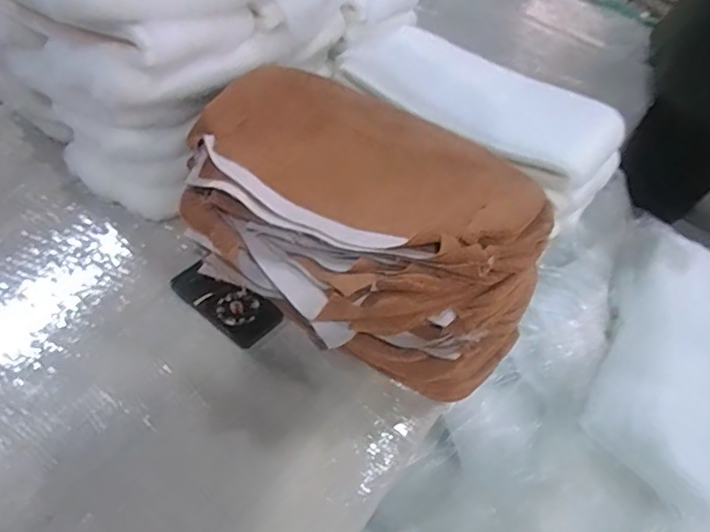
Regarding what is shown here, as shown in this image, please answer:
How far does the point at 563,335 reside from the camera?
101.0 centimetres

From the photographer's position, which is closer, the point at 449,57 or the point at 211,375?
the point at 211,375

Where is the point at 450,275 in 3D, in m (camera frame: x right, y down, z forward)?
(0.108, 0.011, 0.640)

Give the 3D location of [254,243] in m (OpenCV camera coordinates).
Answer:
(-0.127, -0.028, 0.717)

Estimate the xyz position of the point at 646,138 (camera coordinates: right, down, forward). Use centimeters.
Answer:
(71.0, -31.2, 138.7)

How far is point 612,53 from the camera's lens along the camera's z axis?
4.533 ft

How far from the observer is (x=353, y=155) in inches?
30.47

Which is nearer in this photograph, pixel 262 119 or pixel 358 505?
pixel 358 505

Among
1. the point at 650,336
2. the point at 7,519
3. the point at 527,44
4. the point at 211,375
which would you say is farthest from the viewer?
the point at 527,44

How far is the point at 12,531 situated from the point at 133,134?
519 mm

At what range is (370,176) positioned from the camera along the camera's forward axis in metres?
0.757

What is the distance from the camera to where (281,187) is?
2.325ft

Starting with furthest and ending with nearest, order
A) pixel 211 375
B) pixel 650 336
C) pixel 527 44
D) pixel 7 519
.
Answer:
pixel 527 44, pixel 650 336, pixel 211 375, pixel 7 519

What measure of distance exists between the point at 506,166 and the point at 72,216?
2.221 feet

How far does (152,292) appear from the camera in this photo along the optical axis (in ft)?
2.720

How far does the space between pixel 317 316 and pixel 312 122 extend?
295mm

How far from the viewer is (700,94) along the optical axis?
127.3cm

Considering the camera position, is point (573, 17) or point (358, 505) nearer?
point (358, 505)

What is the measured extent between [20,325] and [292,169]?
439 millimetres

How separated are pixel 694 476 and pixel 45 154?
124.8 cm

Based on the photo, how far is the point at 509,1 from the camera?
5.030 ft

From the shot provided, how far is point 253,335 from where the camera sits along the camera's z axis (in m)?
0.788

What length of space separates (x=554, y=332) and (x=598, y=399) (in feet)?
0.437
